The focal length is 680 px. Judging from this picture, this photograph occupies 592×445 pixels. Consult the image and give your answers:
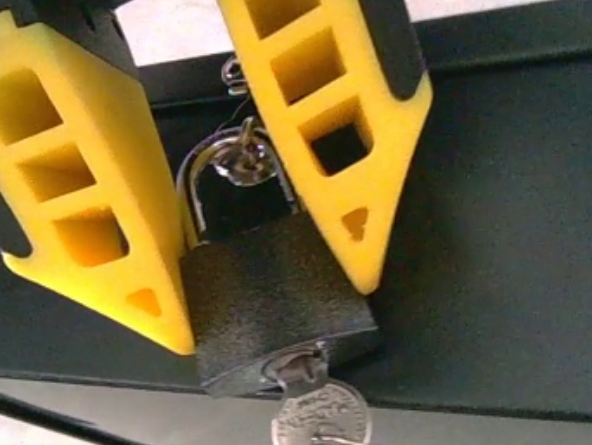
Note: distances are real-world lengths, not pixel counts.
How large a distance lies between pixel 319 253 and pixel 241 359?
0.023 m

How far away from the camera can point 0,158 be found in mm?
105

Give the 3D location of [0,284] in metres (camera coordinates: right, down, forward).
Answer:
(-0.074, 0.016, 0.162)

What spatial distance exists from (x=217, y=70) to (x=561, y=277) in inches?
3.68

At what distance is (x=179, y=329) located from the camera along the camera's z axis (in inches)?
4.63

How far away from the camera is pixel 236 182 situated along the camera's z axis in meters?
0.145

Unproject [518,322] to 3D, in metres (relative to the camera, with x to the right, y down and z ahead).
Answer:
(0.037, 0.017, 0.120)

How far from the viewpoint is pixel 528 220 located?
0.419 ft

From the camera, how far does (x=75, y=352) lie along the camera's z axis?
0.145 metres

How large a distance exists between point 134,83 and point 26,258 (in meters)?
0.052

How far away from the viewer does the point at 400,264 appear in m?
0.130

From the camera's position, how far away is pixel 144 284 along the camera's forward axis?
4.53 inches

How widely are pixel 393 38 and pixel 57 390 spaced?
0.357ft

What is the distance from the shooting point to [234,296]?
11.6cm

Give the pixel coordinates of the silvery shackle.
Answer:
[224, 180]

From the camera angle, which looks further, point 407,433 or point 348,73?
point 407,433

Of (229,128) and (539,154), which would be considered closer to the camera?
(539,154)

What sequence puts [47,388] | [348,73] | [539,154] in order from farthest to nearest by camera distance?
[47,388]
[539,154]
[348,73]
